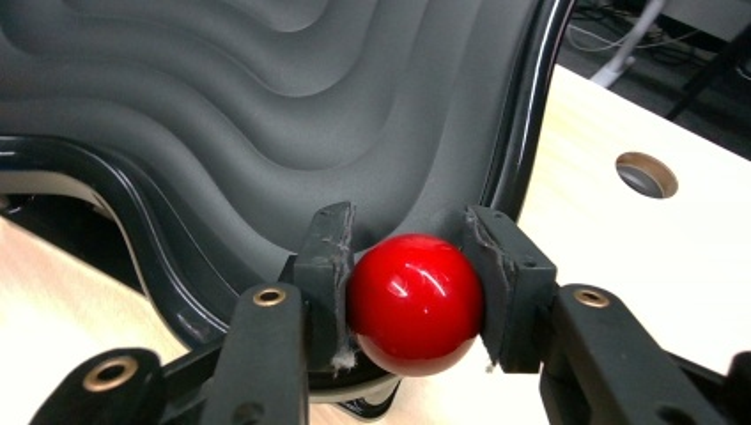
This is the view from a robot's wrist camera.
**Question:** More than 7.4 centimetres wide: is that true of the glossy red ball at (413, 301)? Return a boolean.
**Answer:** false

